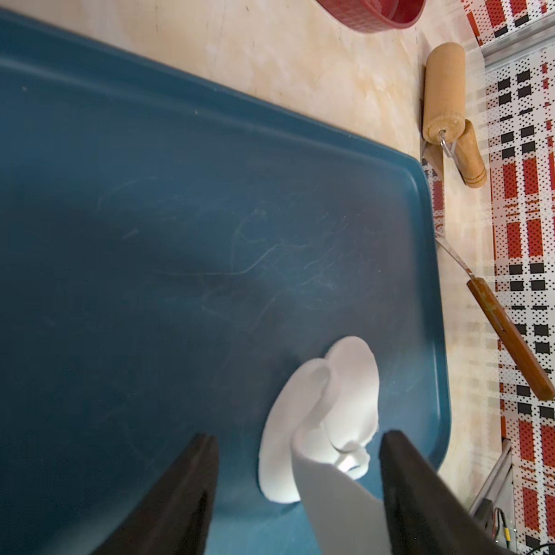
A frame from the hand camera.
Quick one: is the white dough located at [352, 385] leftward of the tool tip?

No

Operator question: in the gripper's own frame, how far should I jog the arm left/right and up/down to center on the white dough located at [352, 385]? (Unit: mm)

35mm right and 56mm down

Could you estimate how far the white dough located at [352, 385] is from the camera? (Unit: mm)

About 193mm

